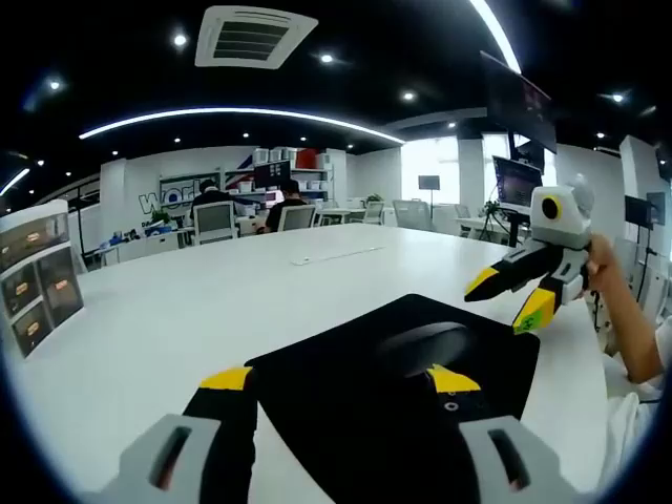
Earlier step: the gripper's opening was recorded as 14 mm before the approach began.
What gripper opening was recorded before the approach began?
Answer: The recorded gripper opening was 14 mm.
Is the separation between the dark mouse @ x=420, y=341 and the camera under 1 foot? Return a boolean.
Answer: true
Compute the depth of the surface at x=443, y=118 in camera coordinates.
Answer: Looks like 11.0 feet.
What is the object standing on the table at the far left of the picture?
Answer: A small set of drawers
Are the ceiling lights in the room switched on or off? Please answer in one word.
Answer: On
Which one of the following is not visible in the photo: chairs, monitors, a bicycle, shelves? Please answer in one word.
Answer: Bicycle
